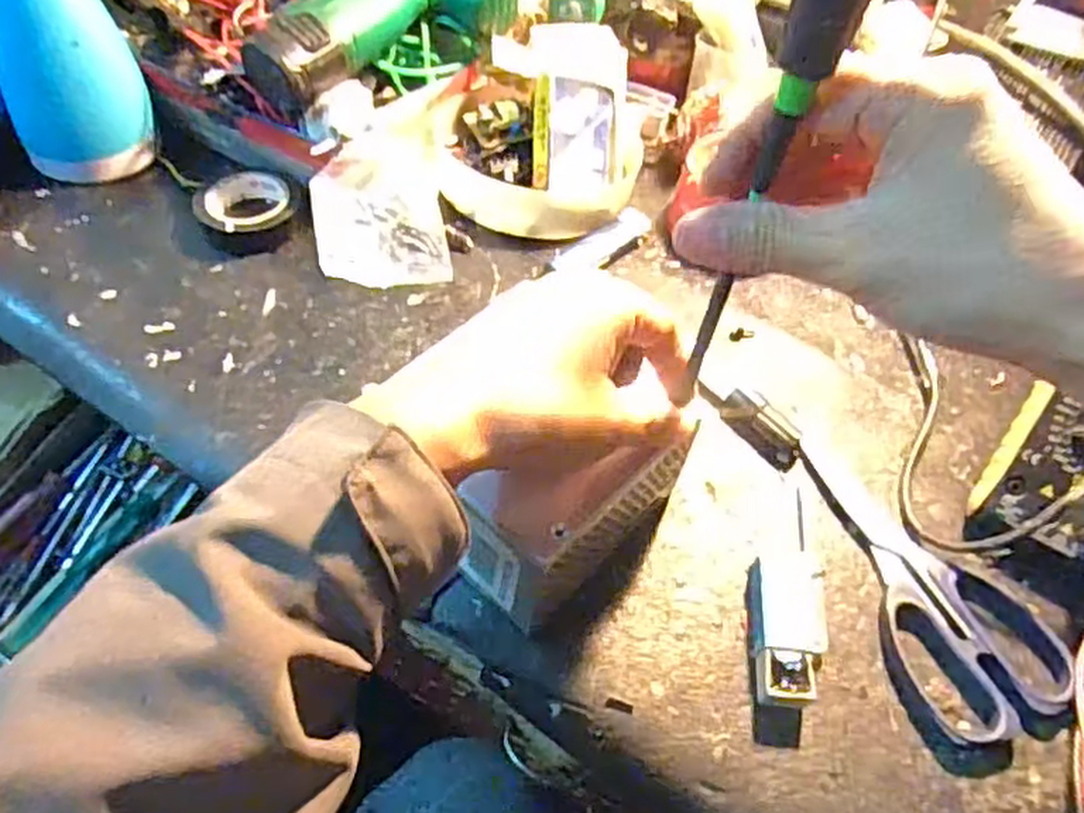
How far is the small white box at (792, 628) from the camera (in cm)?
38.1
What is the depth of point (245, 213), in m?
0.512
